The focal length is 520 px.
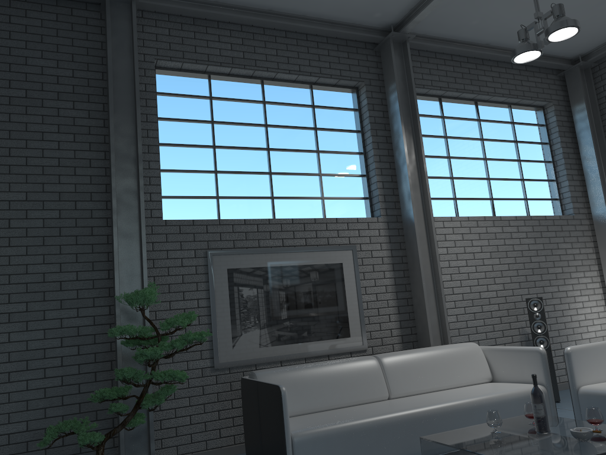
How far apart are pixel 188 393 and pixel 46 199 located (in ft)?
6.36

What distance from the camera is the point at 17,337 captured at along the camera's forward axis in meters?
3.91

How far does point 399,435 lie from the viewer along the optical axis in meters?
3.45

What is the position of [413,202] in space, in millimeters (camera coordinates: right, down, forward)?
(1097, -250, 5216)

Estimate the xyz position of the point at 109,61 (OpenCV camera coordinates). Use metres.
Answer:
(-1.59, -1.35, 4.29)

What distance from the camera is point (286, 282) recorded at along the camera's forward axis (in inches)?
190

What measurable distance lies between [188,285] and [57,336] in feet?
3.51

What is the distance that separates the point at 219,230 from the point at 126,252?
87 centimetres

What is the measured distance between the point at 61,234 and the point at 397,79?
3.54 meters

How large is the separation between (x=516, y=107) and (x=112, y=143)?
5068mm

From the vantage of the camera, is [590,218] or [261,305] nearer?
[261,305]

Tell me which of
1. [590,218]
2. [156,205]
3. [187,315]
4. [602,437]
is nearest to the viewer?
[602,437]

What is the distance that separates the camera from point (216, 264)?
460 cm

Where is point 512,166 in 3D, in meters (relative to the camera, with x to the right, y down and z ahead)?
(2.60, -0.76, 6.53)

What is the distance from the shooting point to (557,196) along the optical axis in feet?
22.0

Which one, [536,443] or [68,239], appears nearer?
[536,443]

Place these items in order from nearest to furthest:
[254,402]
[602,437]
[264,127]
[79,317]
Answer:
[602,437]
[254,402]
[79,317]
[264,127]

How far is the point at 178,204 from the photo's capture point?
4789mm

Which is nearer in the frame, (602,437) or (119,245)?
(602,437)

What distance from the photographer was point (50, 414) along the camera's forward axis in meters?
3.90

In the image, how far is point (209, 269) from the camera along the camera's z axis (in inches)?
180

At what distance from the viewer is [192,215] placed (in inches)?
190

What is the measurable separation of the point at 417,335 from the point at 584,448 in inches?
103
